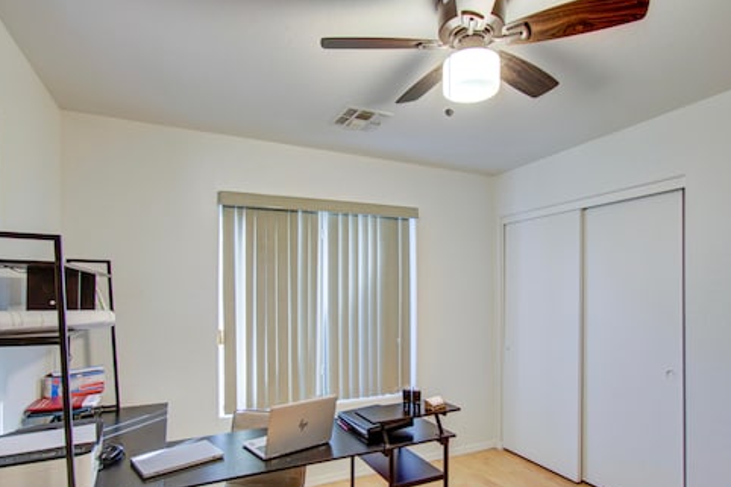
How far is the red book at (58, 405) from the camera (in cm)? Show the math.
Edges: (28, 406), (101, 399)
Actual size ~ 36.9 cm
Size in the image = sqrt((101 - 28)**2 + (406 - 399)**2) = 73 px
Focal length ~ 430 px
Depth = focal length * actual size / size in the image = 430 * 36.9 / 73 = 217.4 cm
